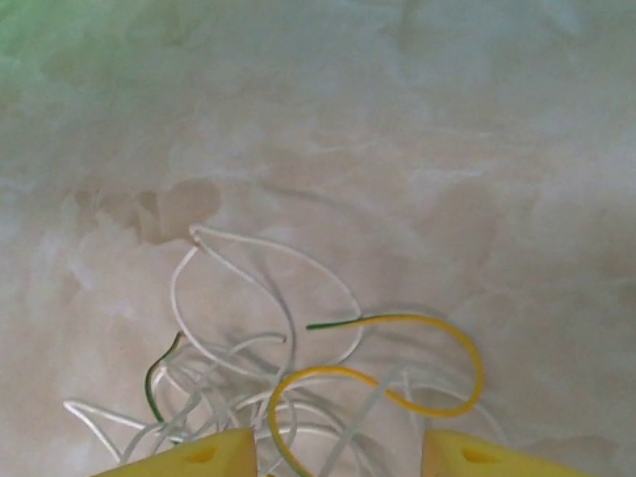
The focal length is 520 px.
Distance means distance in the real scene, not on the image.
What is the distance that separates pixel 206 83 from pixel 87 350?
0.371ft

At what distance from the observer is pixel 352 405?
149 mm

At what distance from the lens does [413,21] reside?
174mm

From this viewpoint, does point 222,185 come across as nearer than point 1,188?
Yes

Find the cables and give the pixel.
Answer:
[323,400]

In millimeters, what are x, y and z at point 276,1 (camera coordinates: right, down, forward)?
(-16, -91, 203)

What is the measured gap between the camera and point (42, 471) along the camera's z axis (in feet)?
0.63

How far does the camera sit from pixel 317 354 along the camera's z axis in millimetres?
158

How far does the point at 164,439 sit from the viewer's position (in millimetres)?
170

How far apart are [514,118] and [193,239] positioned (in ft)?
0.38

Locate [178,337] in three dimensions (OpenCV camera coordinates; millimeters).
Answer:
(-49, 35, 182)

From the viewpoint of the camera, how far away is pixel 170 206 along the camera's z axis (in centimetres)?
19.9

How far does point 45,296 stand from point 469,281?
0.17 meters

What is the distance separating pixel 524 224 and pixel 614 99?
0.138 feet

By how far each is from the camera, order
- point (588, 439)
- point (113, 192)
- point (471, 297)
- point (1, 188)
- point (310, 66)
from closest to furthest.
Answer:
1. point (588, 439)
2. point (471, 297)
3. point (310, 66)
4. point (113, 192)
5. point (1, 188)

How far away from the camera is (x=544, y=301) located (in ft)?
0.44

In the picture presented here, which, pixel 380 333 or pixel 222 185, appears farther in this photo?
pixel 222 185

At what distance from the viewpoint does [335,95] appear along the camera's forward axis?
18.0 centimetres
